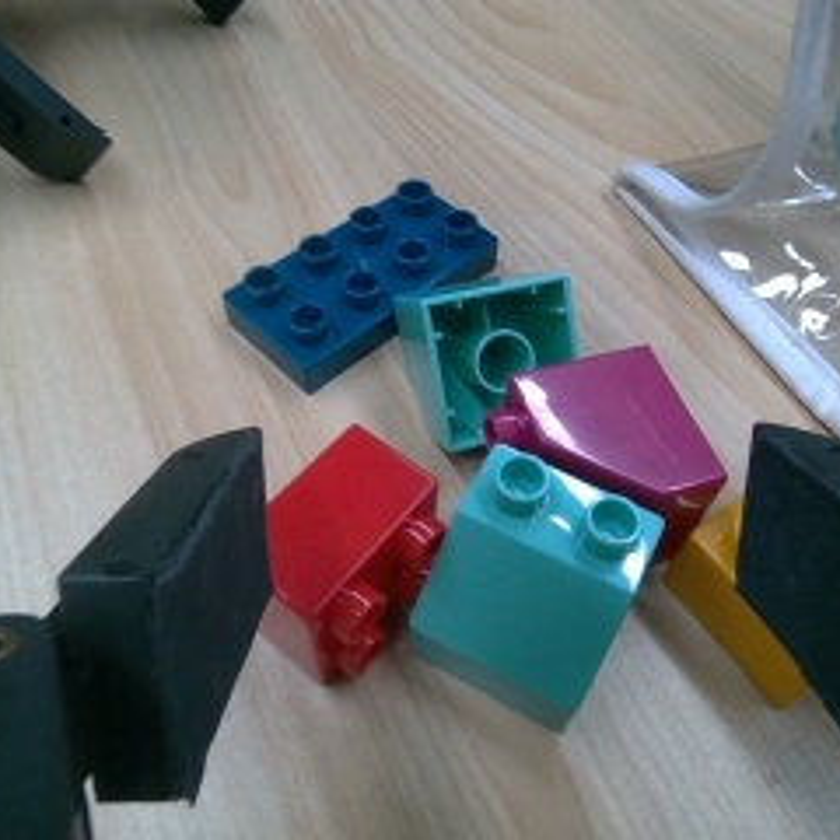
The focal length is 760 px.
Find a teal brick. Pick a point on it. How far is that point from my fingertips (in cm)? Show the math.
Where the fingertips would meet: pixel (503, 464), depth ≈ 11.2 cm
Teal brick: pixel (551, 544), depth ≈ 12.1 cm
Ahead = object depth - fingertip depth = 12.1 - 11.2 = 0.9 cm
Right of the fingertips ≈ 0.8 cm
Down from the fingertips ≈ 1.3 cm
Straight-line distance = sqrt(ahead^2 + right^2 + down^2) = sqrt(0.9^2 + 0.8^2 + 1.3^2) = 1.8 cm
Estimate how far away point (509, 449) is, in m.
0.128
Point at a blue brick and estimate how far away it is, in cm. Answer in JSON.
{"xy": [306, 306], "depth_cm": 17.1}
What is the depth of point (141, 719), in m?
0.066
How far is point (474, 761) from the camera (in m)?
0.130
